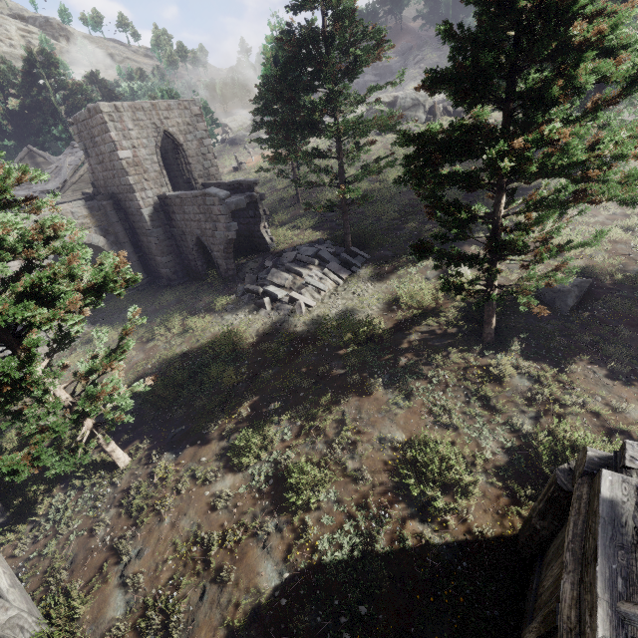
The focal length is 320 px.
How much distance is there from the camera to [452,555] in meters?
6.24

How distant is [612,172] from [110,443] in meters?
14.1

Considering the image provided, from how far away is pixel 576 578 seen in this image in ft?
10.8

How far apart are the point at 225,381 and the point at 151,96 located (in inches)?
2277

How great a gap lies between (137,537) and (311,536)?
4.61 metres

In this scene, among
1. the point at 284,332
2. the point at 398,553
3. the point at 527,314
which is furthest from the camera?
the point at 284,332

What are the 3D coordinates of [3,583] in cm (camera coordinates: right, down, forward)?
(-698, 585, 705)

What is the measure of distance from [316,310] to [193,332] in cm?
627

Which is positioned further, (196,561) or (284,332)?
(284,332)

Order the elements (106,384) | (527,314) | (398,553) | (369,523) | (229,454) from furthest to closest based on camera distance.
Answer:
(527,314) > (229,454) > (106,384) > (369,523) > (398,553)

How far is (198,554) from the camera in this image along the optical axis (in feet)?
24.2

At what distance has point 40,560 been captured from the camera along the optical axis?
28.0 feet

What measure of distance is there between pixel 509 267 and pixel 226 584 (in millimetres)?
14572

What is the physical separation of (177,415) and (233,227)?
30.6ft

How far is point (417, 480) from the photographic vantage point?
291 inches

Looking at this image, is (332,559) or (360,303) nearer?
(332,559)

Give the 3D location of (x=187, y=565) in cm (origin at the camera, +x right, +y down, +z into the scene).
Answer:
(-299, 562, 727)

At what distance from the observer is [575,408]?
8016 mm

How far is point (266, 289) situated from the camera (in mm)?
15102

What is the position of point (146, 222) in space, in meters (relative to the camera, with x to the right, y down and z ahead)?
(-10.06, -5.60, 18.56)

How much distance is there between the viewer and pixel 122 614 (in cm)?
683

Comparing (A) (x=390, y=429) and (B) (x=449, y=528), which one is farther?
(A) (x=390, y=429)

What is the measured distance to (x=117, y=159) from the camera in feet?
55.8
